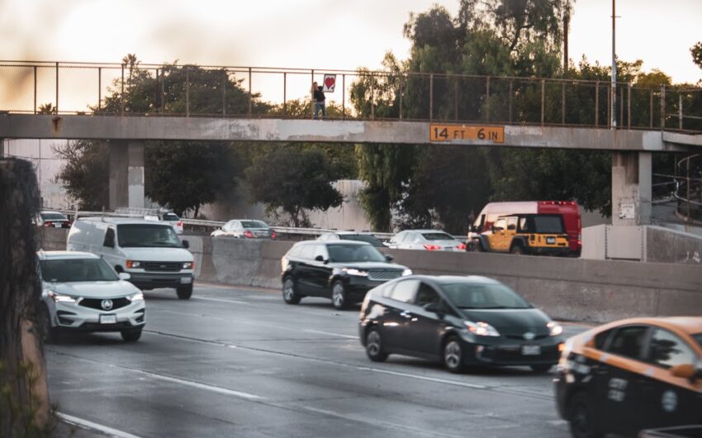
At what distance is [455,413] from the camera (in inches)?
569

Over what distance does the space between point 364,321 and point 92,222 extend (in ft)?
57.4

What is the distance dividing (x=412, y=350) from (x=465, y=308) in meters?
1.21

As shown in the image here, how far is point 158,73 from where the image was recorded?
45.7m

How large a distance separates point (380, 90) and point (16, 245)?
5681 centimetres

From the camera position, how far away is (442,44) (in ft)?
238

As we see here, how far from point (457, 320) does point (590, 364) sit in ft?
21.2

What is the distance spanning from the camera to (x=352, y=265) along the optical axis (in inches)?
1264

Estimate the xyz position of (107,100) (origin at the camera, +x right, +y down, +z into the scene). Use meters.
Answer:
(-10.17, -4.95, 51.59)

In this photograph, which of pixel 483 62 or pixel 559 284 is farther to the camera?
pixel 483 62

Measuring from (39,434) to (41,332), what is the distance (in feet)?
13.1

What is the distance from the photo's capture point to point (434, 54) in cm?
6988

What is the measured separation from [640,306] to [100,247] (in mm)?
16123

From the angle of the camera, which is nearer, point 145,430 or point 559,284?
point 145,430

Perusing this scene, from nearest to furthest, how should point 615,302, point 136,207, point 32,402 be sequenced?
point 32,402
point 615,302
point 136,207

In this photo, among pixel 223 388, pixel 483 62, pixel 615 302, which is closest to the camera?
pixel 223 388

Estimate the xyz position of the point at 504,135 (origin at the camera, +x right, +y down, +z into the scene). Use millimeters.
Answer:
(6267, -3396, 50500)

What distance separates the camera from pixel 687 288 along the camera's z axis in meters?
25.5

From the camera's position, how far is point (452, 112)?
63719 mm

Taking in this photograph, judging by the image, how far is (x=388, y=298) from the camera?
20219 mm

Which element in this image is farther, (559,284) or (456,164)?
(456,164)

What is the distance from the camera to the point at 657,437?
270 inches

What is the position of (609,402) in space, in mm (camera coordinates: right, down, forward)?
(2445, 1733, 11695)
